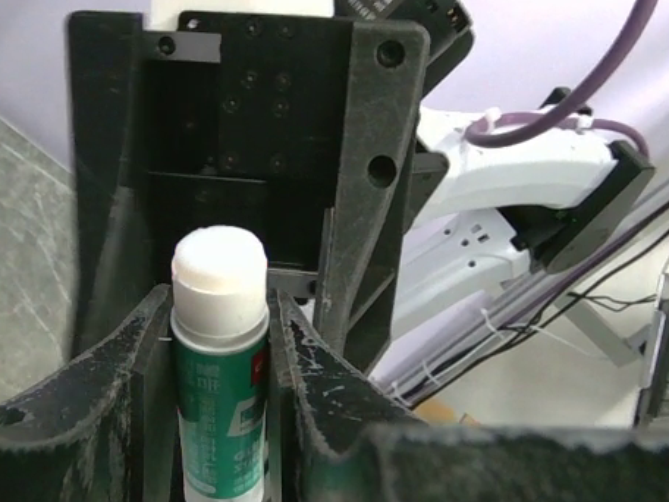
(1) Please report the distance between the lens and the spot at [506, 128].
Solution: The camera is separated from the spot at [506, 128] by 0.419 meters.
(2) Is the distance from the camera to the glue stick at [219, 411] smaller than the distance from the camera to the spot at [443, 132]?
Solution: yes
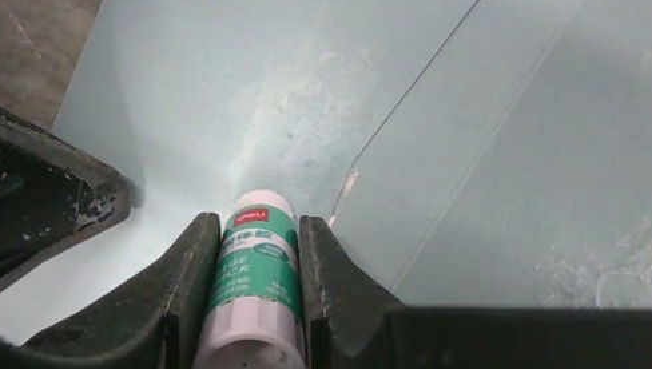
(3) Please report the distance between the lens and the spot at [507, 241].
Solution: The camera is separated from the spot at [507, 241] by 0.166 meters.
(4) Is the distance from the camera to the spot at [418, 115] smaller than the distance from the camera to the green-and-white glue stick at [255, 264]?
Solution: no
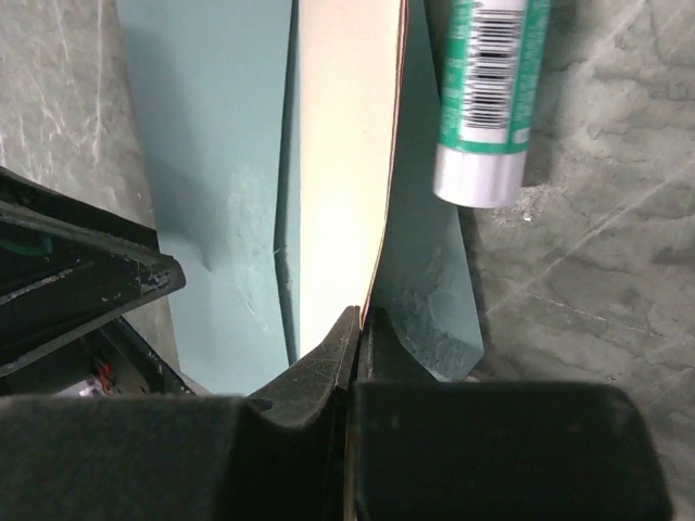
(5) Please report the distance between the lens and the spot at [519, 75].
Solution: The camera is separated from the spot at [519, 75] by 0.092 meters.
(6) Is the distance from the camera to the spot at [641, 50] smaller than the distance from the camera to the spot at [72, 219]?
Solution: yes
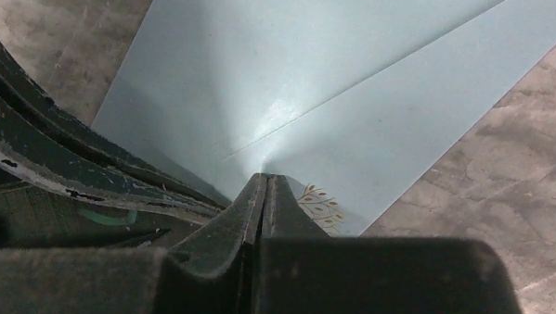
(7) Please report the distance between the lens and the letter at [319, 206].
Solution: The camera is separated from the letter at [319, 206] by 0.155 meters.
(8) Is the distance from the camera to the envelope at [330, 22] smaller than the distance from the camera to the spot at [5, 230]?
Solution: no
